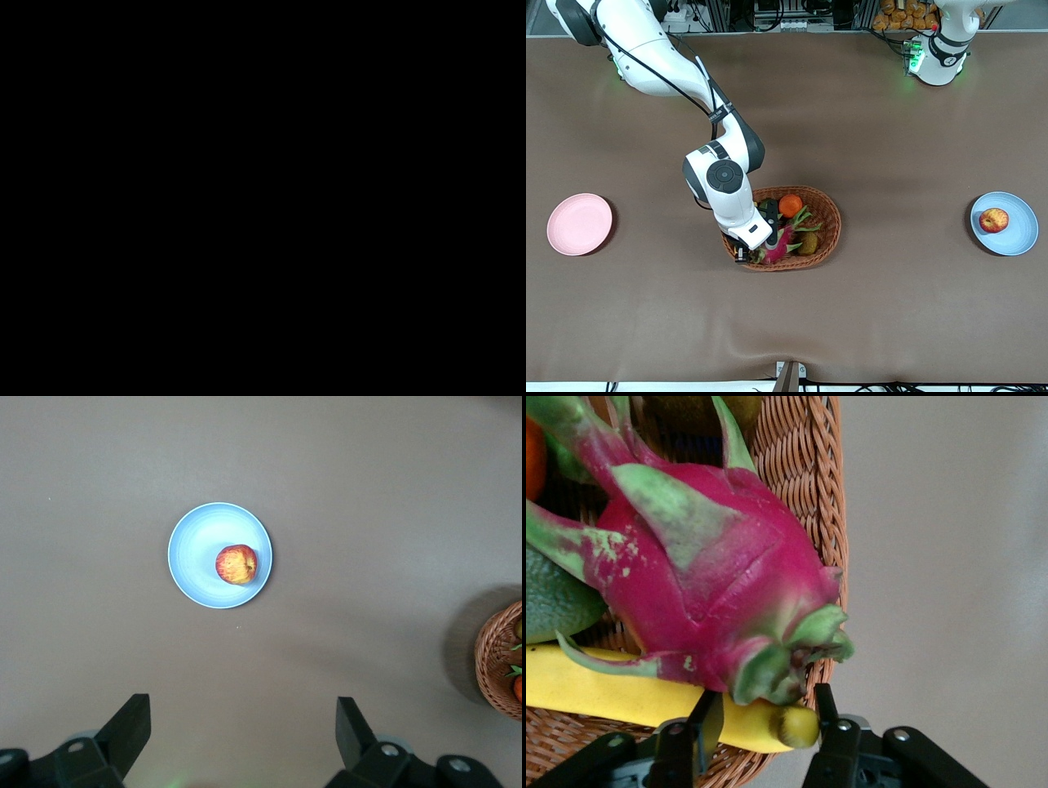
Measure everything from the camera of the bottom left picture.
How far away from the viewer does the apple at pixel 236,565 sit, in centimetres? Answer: 54.9 centimetres
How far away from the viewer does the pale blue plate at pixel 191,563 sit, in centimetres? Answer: 62.0 centimetres
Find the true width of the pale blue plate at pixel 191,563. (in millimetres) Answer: 203 millimetres
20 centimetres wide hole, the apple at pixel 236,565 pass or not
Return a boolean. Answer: True
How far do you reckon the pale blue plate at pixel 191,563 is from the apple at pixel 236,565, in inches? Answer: 4.6 inches
